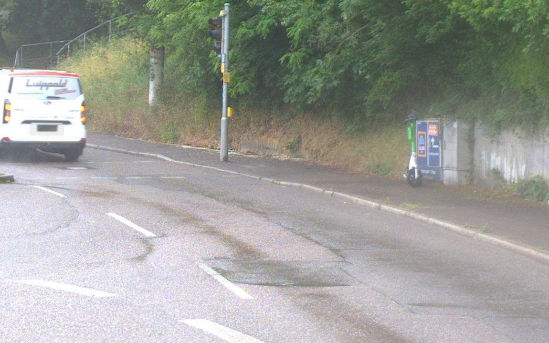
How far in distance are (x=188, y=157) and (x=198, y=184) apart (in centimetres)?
683

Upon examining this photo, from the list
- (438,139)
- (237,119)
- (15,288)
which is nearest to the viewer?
(15,288)

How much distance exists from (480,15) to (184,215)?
507cm

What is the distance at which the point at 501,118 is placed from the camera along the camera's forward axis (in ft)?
87.0

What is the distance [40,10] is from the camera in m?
54.8

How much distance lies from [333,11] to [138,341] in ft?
76.2

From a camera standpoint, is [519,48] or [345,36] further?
[345,36]

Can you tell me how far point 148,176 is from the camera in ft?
100

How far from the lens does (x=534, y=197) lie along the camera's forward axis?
25.2 meters

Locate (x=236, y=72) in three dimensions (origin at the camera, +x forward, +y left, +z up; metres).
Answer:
(34.27, 0.80, 2.07)

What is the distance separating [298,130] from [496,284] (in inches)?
823

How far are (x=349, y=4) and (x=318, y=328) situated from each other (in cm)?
2083

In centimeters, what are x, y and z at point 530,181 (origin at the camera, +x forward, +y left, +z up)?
(2557, -398, -16)

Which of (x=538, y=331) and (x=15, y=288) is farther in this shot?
(x=15, y=288)

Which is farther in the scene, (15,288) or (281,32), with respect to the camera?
(281,32)

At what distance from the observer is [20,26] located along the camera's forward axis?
57.0 meters

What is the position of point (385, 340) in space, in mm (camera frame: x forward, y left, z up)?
(11676, -785, -1192)

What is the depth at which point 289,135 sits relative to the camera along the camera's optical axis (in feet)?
119

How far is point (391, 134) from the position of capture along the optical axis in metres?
32.5

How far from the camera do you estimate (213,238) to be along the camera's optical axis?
62.8 feet

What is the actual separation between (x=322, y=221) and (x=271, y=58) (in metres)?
14.2

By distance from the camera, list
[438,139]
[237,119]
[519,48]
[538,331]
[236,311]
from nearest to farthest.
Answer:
[538,331], [236,311], [519,48], [438,139], [237,119]

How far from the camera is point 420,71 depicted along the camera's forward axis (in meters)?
28.8
